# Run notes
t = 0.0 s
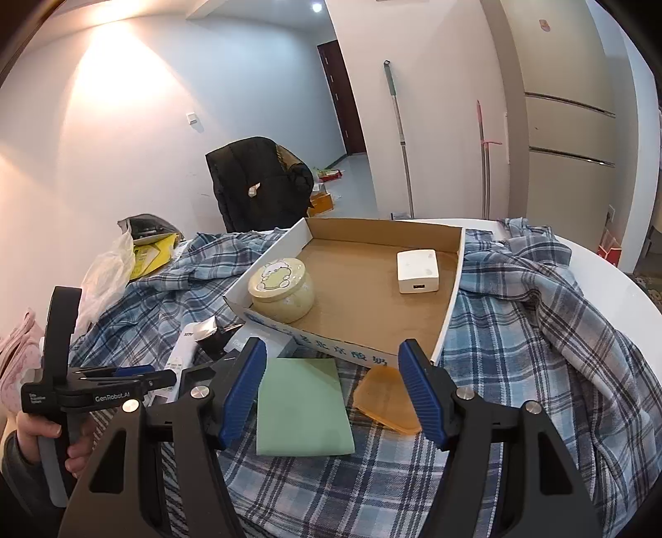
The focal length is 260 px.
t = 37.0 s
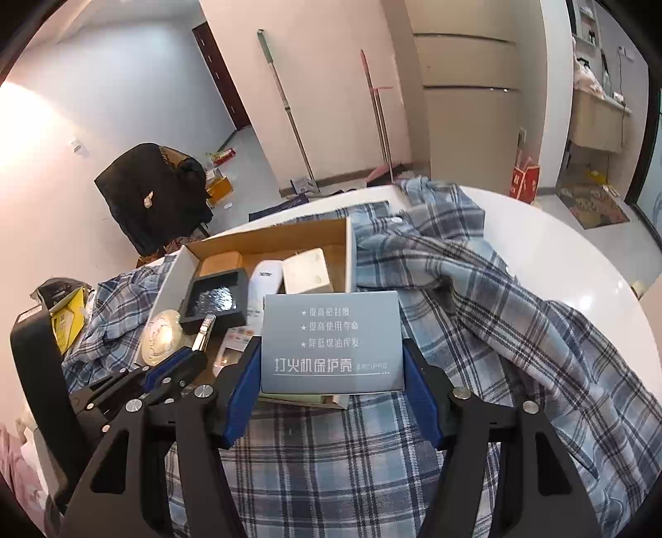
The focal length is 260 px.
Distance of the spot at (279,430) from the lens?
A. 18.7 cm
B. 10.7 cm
A. 18.7 cm
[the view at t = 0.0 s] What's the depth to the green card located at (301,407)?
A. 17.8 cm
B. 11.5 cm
A. 17.8 cm
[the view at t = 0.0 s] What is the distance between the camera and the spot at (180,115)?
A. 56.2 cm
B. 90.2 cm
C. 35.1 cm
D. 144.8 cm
D. 144.8 cm
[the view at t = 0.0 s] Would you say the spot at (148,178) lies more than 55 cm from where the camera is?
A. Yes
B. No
A. Yes
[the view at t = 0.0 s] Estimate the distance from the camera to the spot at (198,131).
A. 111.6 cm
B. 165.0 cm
B. 165.0 cm
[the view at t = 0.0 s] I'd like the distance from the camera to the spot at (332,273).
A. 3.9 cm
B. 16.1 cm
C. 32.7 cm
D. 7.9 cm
C. 32.7 cm
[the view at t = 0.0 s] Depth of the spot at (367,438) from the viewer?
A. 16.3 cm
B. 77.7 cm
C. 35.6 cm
A. 16.3 cm
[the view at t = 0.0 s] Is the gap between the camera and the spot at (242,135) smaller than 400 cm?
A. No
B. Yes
B. Yes
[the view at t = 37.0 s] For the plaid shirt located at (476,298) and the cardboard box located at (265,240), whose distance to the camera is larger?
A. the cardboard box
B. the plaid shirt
A. the cardboard box
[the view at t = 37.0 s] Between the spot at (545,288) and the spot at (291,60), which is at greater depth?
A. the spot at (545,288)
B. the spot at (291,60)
B. the spot at (291,60)
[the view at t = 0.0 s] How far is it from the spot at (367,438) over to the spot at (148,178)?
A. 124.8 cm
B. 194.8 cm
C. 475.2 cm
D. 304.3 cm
B. 194.8 cm
